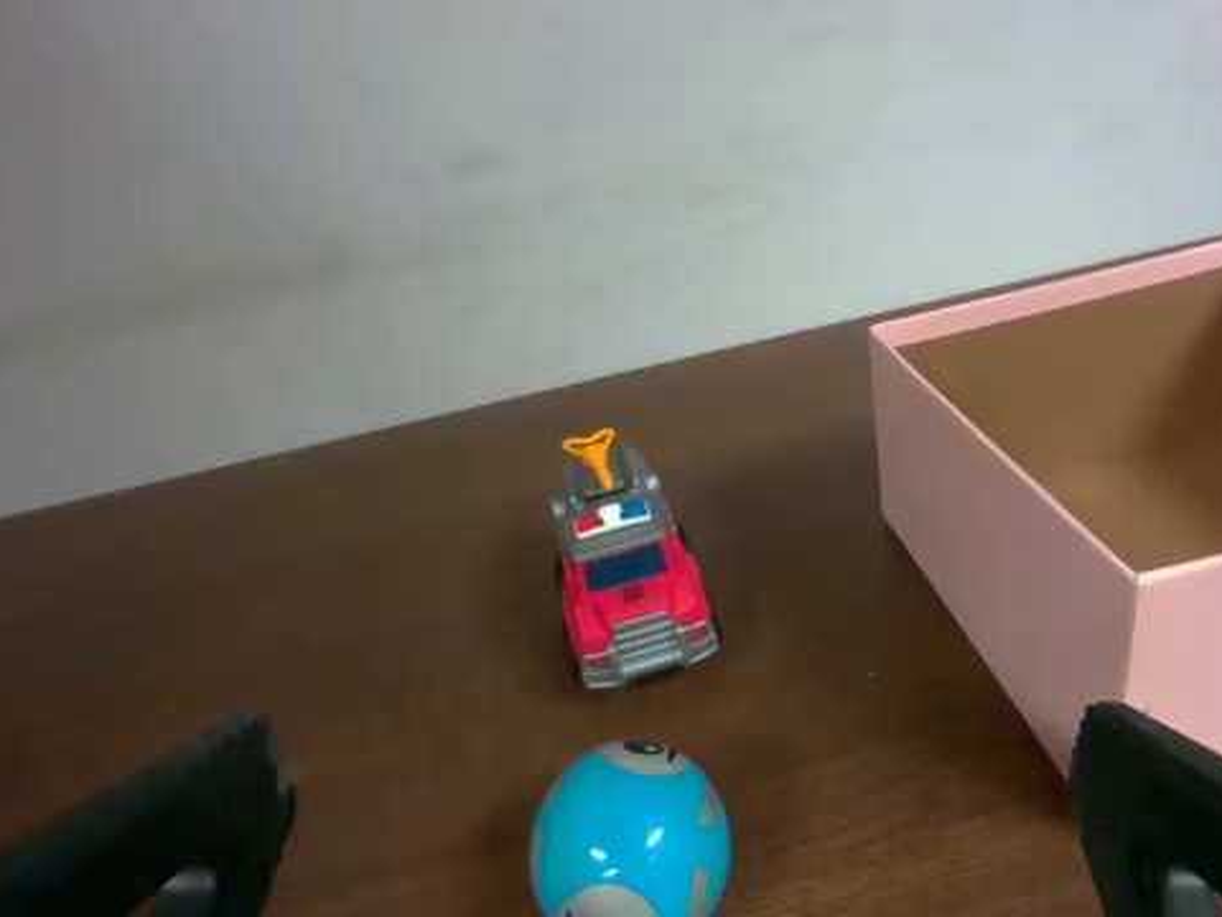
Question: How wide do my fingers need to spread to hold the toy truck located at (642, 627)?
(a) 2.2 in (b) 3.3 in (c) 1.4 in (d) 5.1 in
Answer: (a) 2.2 in

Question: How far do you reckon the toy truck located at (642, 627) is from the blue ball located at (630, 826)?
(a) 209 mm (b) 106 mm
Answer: (b) 106 mm

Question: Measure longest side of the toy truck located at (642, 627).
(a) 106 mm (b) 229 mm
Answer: (a) 106 mm

